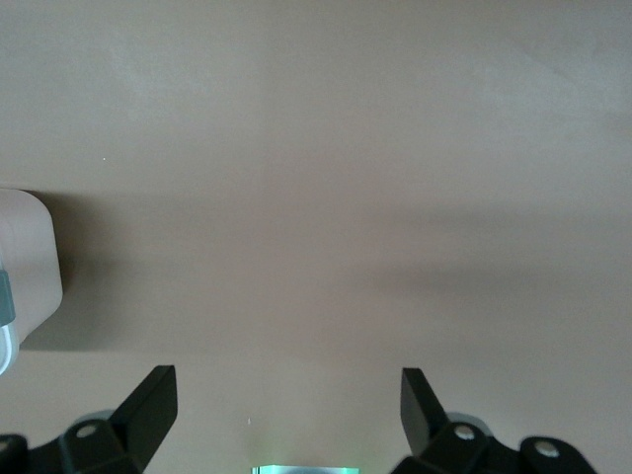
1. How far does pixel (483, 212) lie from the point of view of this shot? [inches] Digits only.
21.7
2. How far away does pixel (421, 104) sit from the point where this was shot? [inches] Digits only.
20.1
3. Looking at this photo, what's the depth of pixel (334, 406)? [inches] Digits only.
25.3
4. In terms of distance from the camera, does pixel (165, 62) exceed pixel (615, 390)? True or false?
False.
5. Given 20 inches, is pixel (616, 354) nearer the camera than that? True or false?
False.
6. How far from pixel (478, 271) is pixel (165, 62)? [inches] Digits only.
20.8
